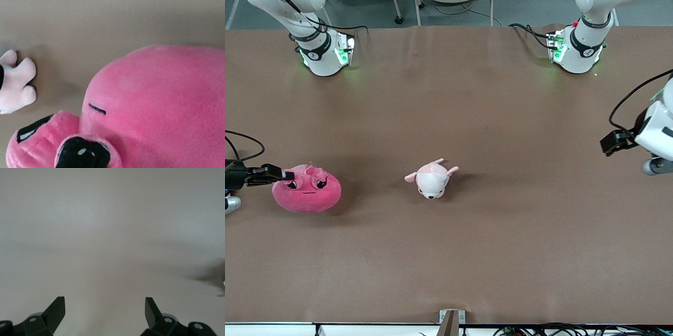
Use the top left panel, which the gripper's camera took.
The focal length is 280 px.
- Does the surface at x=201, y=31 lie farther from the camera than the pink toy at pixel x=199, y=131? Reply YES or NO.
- YES
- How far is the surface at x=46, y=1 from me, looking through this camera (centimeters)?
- approximately 48.7 cm
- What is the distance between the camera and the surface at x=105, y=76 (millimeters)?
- approximately 197 mm
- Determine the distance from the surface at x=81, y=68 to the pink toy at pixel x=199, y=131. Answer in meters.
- approximately 0.327 m
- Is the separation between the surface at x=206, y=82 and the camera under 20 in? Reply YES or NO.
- YES
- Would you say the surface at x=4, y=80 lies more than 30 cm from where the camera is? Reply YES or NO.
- YES
